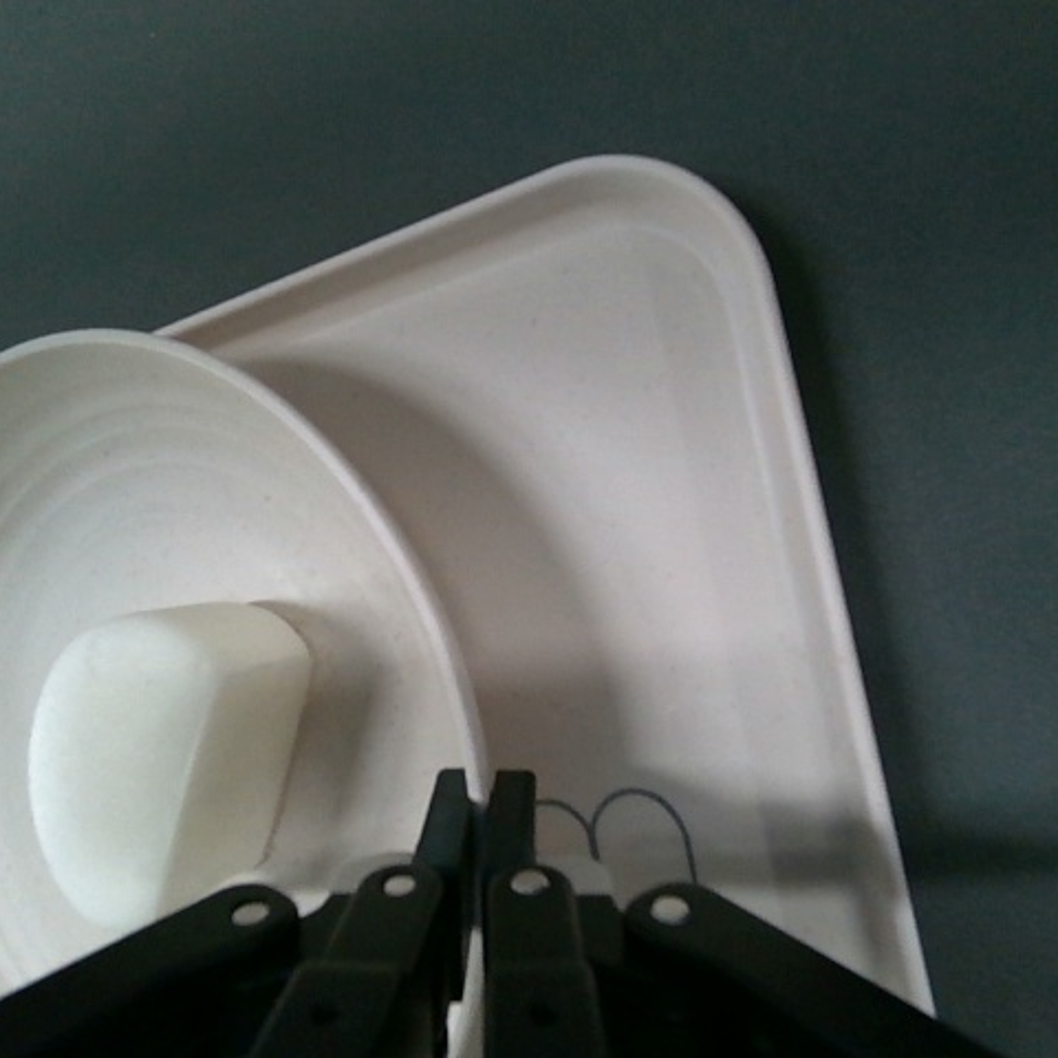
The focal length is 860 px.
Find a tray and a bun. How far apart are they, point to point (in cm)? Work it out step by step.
Tray: at (671, 530), depth ≈ 16.6 cm
Bun: at (166, 750), depth ≈ 15.1 cm
Offset in the image plane ≈ 10.0 cm
Depth offset = 16.6 - 15.1 = 1.5 cm
Total distance = √(offset in the image plane² + depth offset²) = √(10.0² + 1.5²) = 10.1 cm
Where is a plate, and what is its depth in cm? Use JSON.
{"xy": [56, 508], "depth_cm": 19.7}
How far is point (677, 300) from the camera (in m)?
0.165
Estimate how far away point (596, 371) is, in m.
0.172
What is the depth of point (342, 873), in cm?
13.1
